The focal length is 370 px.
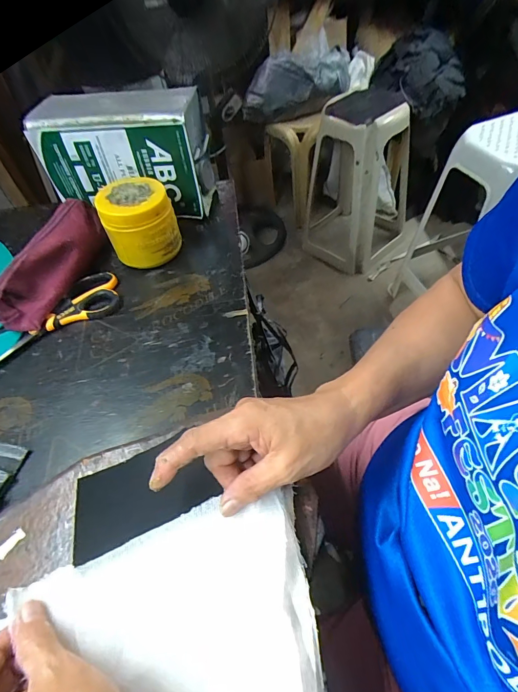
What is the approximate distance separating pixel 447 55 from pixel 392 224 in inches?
23.27

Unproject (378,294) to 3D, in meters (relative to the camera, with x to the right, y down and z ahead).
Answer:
(0.462, -0.198, 1.435)

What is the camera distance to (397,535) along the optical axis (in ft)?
0.982

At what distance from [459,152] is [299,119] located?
679 mm

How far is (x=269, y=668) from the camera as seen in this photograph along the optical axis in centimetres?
23.2

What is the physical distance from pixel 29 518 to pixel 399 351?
346mm

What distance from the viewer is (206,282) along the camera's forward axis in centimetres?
50.7

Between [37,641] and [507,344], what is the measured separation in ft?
1.085

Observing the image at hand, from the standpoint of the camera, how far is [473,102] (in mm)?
1407

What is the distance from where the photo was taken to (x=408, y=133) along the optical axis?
138.3 centimetres

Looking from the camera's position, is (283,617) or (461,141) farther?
(461,141)

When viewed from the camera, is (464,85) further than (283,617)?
Yes

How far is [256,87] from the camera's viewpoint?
1.379 m

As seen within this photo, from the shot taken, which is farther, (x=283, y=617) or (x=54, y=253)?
(x=54, y=253)

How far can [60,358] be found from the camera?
45.0 centimetres

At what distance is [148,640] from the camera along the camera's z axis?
24.6 centimetres

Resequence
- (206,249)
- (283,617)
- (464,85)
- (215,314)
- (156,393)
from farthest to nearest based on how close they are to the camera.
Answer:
1. (464,85)
2. (206,249)
3. (215,314)
4. (156,393)
5. (283,617)

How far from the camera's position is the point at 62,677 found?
0.680 feet

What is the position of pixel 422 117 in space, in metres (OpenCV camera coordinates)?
(0.602, -0.841, 1.372)

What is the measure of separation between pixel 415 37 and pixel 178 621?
172.8 cm

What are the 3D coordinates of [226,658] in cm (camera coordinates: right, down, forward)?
(-2.0, 20.0, 23.9)

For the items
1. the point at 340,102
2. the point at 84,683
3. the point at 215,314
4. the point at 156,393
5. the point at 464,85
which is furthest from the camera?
the point at 464,85

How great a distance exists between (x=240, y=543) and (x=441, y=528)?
14.0 cm
